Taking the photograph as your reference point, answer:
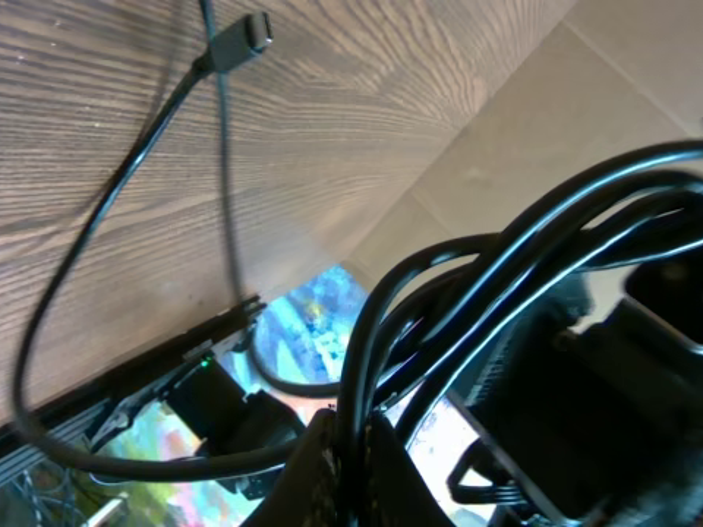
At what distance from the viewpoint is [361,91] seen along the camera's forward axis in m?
0.348

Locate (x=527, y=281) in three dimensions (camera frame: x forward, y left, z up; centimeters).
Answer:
(10.7, -4.0, -0.4)

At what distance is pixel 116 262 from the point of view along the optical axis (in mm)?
265

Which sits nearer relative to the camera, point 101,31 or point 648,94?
point 101,31

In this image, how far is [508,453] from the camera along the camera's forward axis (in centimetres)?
17.6

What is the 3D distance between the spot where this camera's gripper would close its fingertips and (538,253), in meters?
0.055

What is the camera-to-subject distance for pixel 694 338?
0.604 ft

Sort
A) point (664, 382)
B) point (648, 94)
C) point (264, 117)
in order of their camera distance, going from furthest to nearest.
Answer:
point (648, 94) → point (264, 117) → point (664, 382)

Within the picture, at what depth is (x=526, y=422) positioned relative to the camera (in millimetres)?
180

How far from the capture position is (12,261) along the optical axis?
197 mm

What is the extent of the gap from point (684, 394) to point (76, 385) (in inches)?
15.27

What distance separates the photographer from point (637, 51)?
75.2 centimetres

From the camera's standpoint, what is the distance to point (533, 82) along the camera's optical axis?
2.672ft

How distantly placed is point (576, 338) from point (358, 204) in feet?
1.581

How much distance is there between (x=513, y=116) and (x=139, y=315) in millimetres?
722

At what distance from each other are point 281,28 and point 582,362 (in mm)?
193

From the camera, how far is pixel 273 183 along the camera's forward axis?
35.4 centimetres

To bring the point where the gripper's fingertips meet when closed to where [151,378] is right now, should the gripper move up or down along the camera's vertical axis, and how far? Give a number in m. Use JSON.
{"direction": "down", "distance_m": 0.066}

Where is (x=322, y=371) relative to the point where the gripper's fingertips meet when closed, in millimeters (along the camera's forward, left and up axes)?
(960, 63, -204)

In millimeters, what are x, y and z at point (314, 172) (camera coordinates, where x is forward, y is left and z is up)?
(404, 32, 77)

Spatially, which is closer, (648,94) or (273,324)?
(648,94)

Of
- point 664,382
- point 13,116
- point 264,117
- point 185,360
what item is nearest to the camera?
point 13,116

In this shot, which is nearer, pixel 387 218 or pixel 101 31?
pixel 101 31

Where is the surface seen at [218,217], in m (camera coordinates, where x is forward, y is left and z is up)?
(0.326, 0.090, 0.031)

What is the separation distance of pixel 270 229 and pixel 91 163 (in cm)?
24.8

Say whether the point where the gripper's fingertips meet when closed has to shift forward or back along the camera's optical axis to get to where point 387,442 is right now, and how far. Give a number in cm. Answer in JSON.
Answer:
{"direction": "back", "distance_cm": 1.9}

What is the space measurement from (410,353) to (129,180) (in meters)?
0.168
